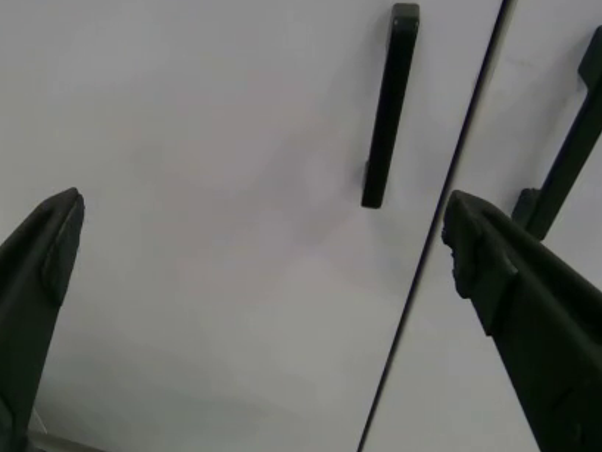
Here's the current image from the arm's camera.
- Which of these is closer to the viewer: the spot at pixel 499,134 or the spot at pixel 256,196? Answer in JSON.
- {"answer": "spot at pixel 499,134"}
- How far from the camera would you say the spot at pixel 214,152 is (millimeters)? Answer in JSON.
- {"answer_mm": 282}
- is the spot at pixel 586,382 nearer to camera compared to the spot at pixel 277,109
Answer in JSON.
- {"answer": true}
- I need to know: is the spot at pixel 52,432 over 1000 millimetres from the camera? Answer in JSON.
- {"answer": false}
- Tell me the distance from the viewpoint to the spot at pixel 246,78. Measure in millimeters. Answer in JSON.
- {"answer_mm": 250}
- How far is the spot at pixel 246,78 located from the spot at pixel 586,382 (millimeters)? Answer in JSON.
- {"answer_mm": 211}
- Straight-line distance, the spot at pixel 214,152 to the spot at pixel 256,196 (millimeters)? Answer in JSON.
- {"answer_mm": 39}
